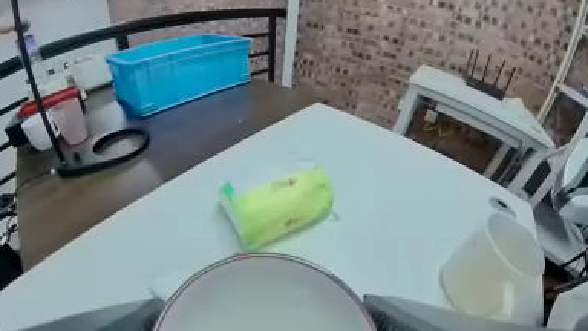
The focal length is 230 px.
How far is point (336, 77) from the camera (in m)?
2.064
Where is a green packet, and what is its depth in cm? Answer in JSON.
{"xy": [274, 209], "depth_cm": 26.5}
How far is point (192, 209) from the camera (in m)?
0.330
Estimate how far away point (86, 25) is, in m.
3.662
